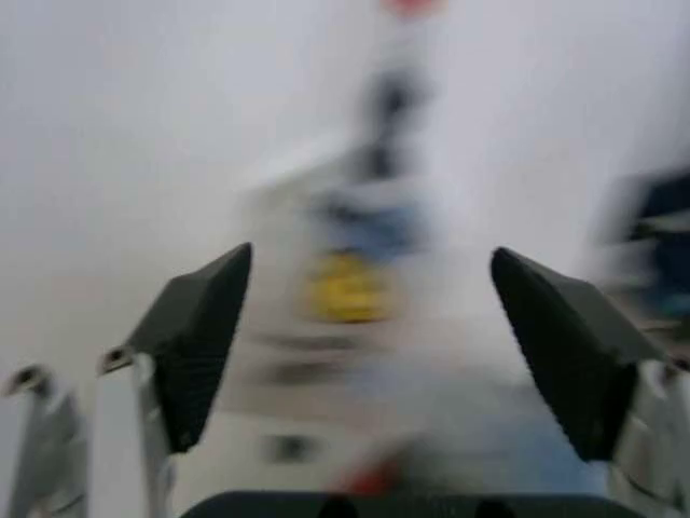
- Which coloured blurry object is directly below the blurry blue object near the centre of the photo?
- The yellow object
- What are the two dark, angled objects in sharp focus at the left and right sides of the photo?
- They are the fingers of the gripper.
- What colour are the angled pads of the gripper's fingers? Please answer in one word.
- Black
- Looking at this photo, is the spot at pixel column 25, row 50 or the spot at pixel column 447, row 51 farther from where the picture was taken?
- the spot at pixel column 447, row 51
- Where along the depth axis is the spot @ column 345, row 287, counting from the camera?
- 47.9 centimetres
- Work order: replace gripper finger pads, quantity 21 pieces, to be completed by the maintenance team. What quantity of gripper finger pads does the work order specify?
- 21 pieces
